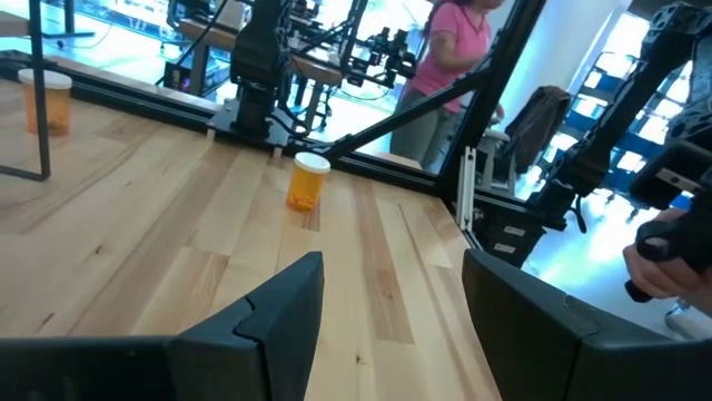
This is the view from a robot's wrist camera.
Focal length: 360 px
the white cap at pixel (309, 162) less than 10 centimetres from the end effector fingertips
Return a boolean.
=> False
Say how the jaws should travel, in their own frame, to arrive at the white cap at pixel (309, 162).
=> Left: 7.3 centimetres, down: 4.8 centimetres and forward: 34.0 centimetres
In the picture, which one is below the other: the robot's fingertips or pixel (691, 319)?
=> Pixel (691, 319)
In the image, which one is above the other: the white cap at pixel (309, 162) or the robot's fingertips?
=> The white cap at pixel (309, 162)
